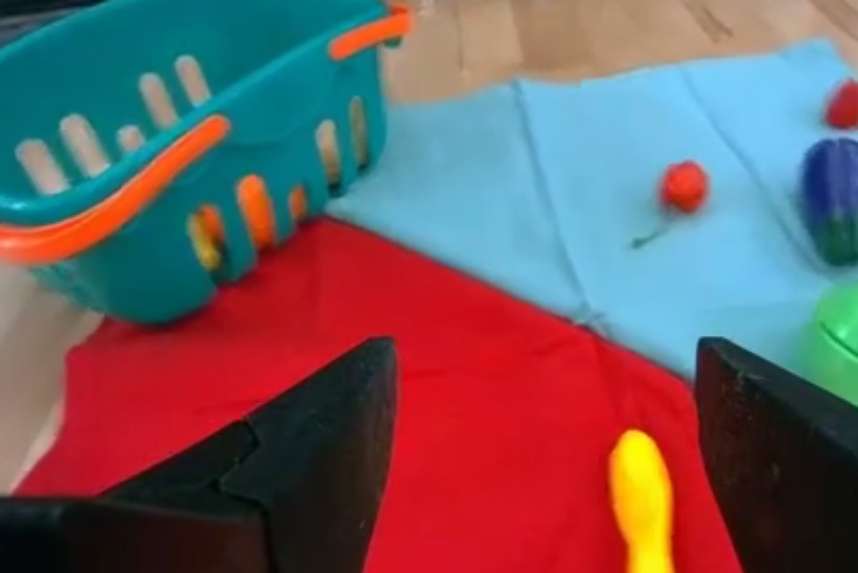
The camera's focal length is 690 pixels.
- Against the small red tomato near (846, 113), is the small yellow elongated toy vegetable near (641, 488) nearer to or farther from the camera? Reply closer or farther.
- Closer.
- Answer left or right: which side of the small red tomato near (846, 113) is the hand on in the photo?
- Left.
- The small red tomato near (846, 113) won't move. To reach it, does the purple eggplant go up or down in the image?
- Up.
